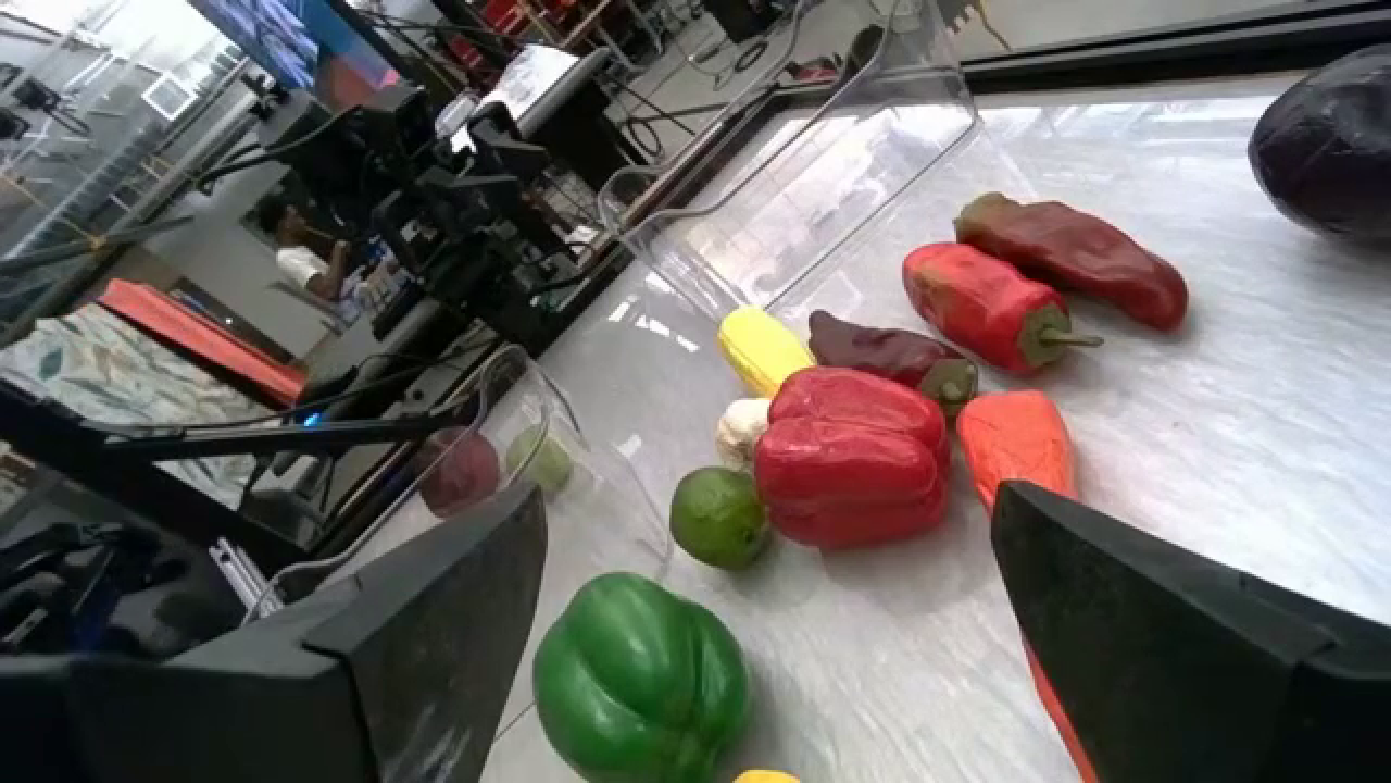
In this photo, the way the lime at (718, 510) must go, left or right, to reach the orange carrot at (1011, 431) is right.
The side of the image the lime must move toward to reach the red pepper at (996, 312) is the right.
